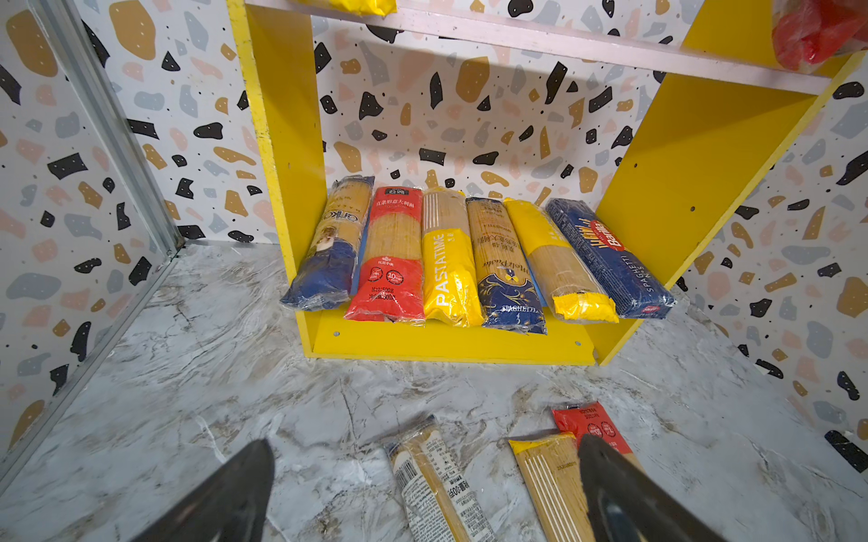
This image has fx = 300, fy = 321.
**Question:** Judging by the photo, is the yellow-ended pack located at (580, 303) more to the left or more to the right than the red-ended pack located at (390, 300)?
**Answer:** Right.

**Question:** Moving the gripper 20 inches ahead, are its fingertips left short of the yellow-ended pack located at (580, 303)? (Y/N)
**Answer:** N.

